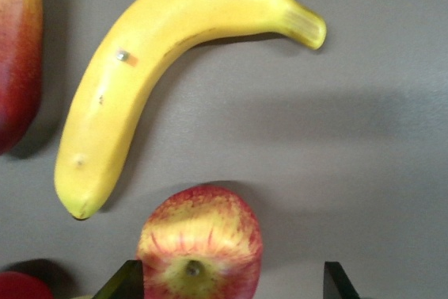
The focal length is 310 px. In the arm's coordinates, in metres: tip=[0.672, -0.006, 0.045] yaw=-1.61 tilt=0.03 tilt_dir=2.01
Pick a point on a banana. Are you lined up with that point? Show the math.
Banana: at (198, 5)
Spot straight below the gripper: (233, 278)
Gap right in the picture ≈ -0.016 m
Gap up in the picture ≈ 0.143 m
Picture right, in the arm's axes = (cos(yaw), sin(yaw)) = (cos(-1.61), sin(-1.61)) = (-0.039, -0.999)
Picture up, in the arm's axes = (-sin(yaw), cos(yaw)) = (0.999, -0.039)
Move = gap right · picture right + gap up · picture up = -0.016 · (-0.039, -0.999) + 0.143 · (0.999, -0.039) = (0.143, 0.010) m
Goal = tip + move = (0.672, -0.006) + (0.143, 0.010) = (0.815, 0.004) m
Distance to move = √(0.143² + 0.010²) = 0.143 m
Lined up (within 0.02 m)? 0.143 ≥ 0.02, so no
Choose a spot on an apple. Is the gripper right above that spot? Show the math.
Apple: at (199, 246)
Spot straight below the gripper: (233, 278)
Gap right in the picture ≈ -0.014 m
Gap up in the picture ≈ 0.024 m
Picture right, in the arm's axes = (cos(yaw), sin(yaw)) = (cos(-1.61), sin(-1.61)) = (-0.039, -0.999)
Picture up, in the arm's axes = (-sin(yaw), cos(yaw)) = (0.999, -0.039)
Move = gap right · picture right + gap up · picture up = -0.014 · (-0.039, -0.999) + 0.024 · (0.999, -0.039) = (0.025, 0.013) m
Goal = tip + move = (0.672, -0.006) + (0.025, 0.013) = (0.697, 0.007) m
Distance to move = √(0.025² + 0.013²) = 0.028 m
Lined up (within 0.02 m)? 0.028 ≥ 0.02, so no
